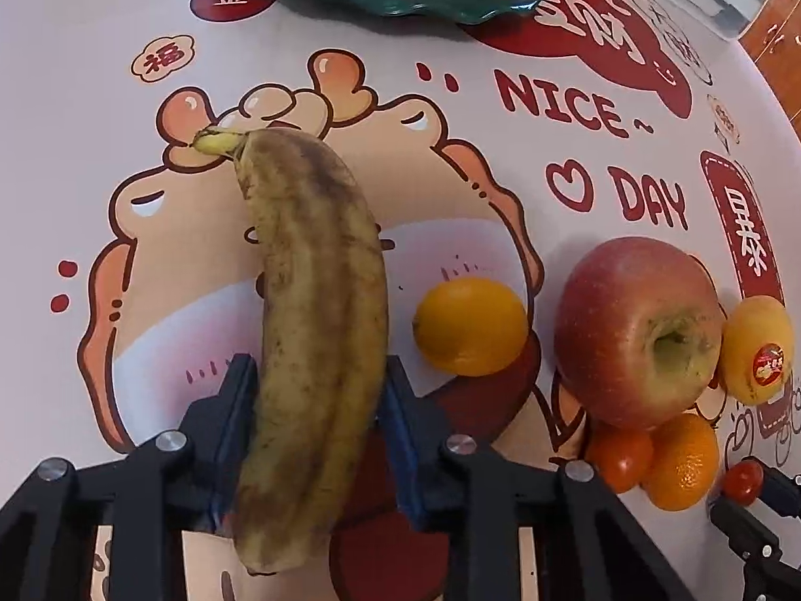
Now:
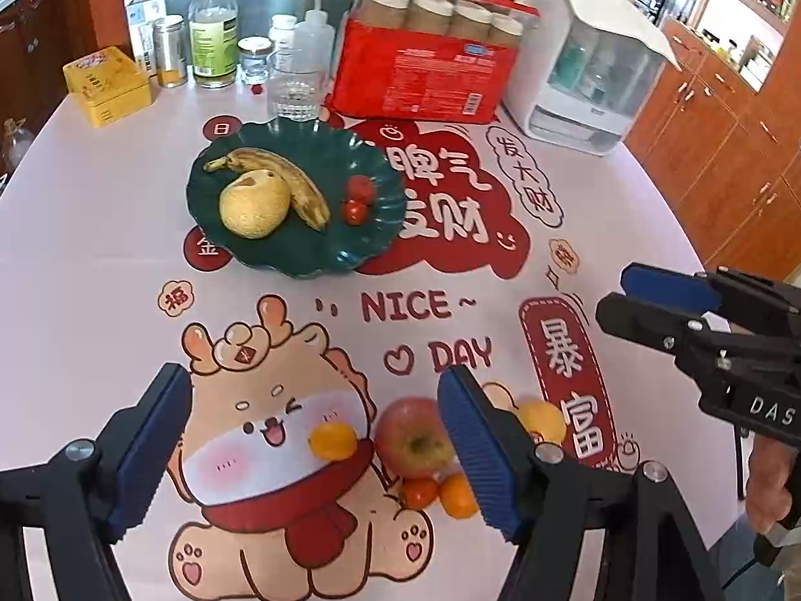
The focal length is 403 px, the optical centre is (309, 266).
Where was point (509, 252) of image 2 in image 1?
[672, 87]
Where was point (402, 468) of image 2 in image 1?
[629, 396]
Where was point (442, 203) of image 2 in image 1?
[579, 6]
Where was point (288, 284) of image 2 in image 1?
[368, 39]
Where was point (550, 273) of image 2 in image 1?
[717, 131]
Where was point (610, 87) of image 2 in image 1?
out of view
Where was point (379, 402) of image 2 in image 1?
[549, 255]
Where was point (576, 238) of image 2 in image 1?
[728, 106]
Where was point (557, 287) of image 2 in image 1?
[729, 152]
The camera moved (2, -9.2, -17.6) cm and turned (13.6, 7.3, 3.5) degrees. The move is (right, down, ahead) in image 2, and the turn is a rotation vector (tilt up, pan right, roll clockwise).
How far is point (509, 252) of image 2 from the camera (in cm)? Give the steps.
Same point in image 1: (672, 87)
Lens distortion: too large to triangulate
Depth ≈ 44.6 cm
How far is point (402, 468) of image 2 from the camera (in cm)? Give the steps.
Same point in image 1: (629, 396)
Lens distortion: too large to triangulate
Depth ≈ 26.2 cm
